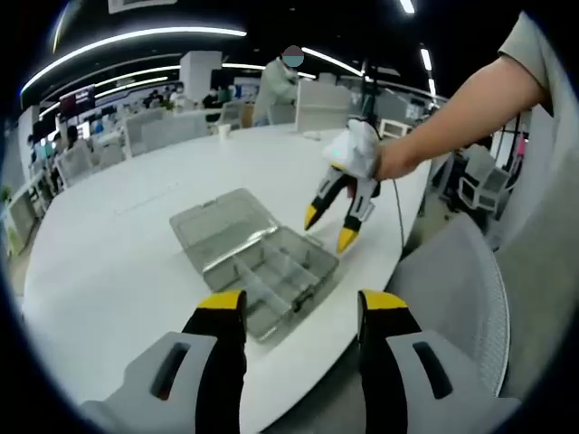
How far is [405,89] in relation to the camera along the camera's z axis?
3.684 metres

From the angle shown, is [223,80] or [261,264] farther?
[223,80]

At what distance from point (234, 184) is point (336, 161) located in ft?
1.198

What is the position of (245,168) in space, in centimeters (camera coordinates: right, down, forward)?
(-18.2, -14.7, 64.5)

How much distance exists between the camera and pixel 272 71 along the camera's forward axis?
4.038 feet

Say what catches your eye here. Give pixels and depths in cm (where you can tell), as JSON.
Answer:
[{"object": "box", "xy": [262, 262], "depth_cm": 31.4}, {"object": "table", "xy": [118, 262]}, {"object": "person", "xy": [280, 77], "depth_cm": 125.9}]

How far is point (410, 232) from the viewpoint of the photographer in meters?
0.426

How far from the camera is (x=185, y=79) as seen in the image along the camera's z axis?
9.846 ft

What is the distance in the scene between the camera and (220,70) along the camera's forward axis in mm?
2610

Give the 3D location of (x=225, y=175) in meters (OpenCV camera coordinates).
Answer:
(-0.233, -0.113, 0.587)

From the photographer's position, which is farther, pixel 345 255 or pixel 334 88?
pixel 334 88

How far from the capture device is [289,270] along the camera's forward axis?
0.274 m

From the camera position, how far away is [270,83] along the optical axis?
1.276m

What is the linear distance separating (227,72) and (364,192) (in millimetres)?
3797

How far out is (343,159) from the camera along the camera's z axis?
0.250 meters

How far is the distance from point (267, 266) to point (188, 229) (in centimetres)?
14.6

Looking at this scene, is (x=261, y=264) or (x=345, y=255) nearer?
(x=261, y=264)

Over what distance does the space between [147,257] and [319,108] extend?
1355 millimetres
